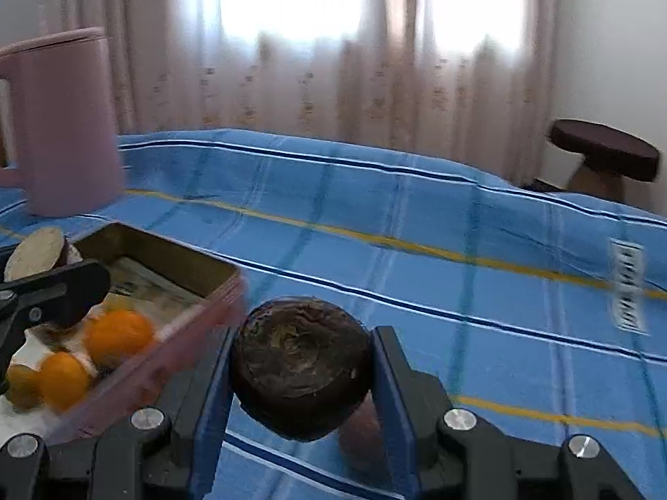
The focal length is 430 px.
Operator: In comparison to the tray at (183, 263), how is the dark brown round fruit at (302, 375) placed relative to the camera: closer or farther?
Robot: closer
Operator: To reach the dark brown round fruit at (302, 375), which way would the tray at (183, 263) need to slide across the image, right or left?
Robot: right
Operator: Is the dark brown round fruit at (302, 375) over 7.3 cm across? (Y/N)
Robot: N.
